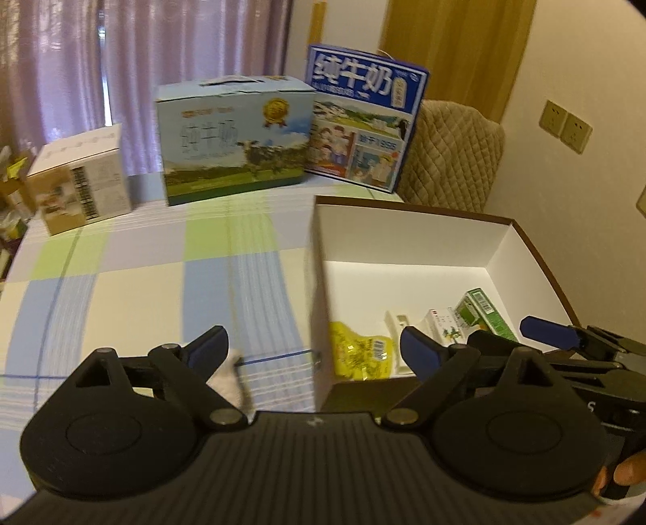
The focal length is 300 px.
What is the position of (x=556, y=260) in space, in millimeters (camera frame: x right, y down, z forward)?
(720, 9, 688)

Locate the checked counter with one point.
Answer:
(121,291)

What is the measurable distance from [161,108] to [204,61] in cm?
100.7

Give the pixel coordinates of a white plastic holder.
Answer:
(398, 323)

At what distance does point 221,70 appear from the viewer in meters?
1.131

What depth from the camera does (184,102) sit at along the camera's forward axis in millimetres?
389

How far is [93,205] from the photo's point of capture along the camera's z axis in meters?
0.424

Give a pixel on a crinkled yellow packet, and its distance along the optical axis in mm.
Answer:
(359, 355), 338 mm

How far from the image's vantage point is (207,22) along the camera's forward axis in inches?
37.64

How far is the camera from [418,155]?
71.0 centimetres

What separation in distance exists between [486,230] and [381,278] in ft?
0.649

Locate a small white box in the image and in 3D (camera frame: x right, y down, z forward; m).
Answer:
[81, 178], at (-0.391, -0.132, 0.377)

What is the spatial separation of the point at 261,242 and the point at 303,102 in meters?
0.258

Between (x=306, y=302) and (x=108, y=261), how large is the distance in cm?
31.9

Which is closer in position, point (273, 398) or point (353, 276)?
point (273, 398)

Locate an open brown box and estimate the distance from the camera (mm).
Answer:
(525, 238), 404 mm

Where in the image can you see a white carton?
[442, 323]

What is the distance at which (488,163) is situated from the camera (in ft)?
2.657

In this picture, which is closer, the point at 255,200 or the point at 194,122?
the point at 194,122

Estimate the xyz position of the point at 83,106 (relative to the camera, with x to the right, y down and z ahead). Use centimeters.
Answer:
(-108.9, -71.0, 96.2)

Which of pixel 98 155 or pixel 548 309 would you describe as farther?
pixel 98 155

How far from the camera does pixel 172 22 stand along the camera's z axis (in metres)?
0.895

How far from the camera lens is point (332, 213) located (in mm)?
401
